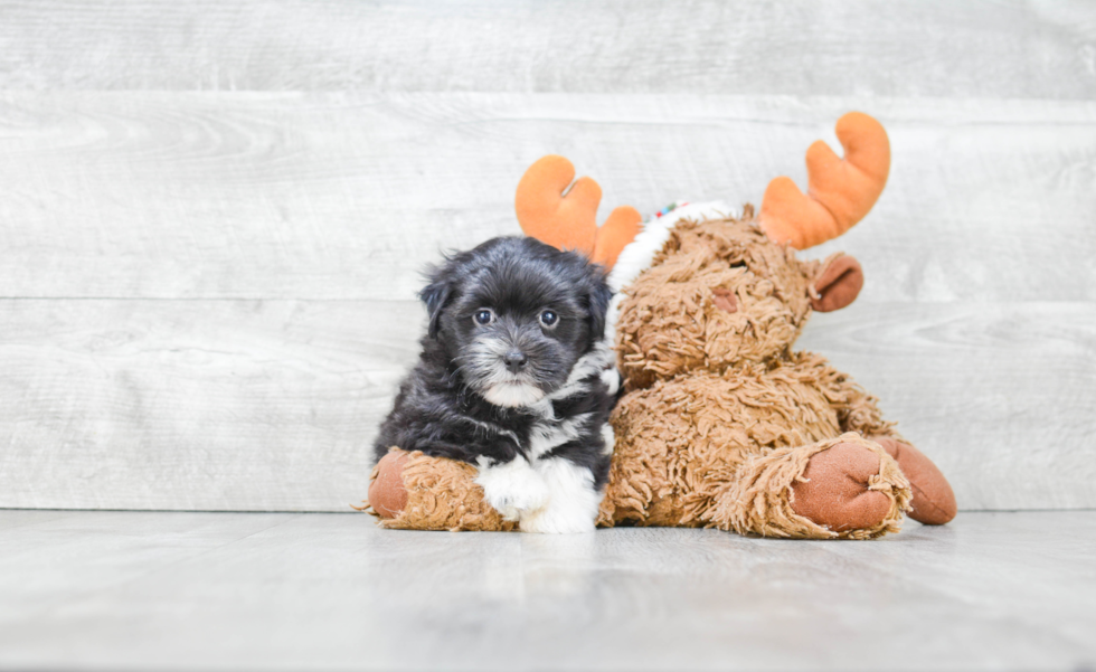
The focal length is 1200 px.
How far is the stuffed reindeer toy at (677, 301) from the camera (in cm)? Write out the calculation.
Opposite edges: (367, 492), (955, 496)
Actual span ≈ 37.6 cm
Span in the image = √((955 - 367)² + (496 - 492)²) = 588 px
Depth = focal length · actual span / span in the image = 1200 · 37.6 / 588 = 76.7 cm
